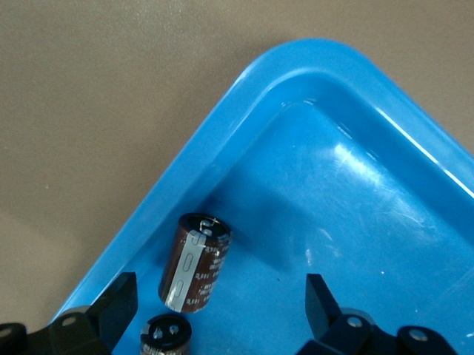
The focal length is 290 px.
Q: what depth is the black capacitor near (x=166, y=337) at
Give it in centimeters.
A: 16.8 centimeters
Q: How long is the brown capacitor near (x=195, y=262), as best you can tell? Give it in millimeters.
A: 53 millimeters
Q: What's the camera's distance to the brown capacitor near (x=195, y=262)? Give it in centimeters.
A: 14.1 centimeters
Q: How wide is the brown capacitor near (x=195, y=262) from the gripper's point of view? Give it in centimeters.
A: 2.7 centimeters
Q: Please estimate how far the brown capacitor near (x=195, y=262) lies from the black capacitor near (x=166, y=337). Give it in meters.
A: 0.062 meters
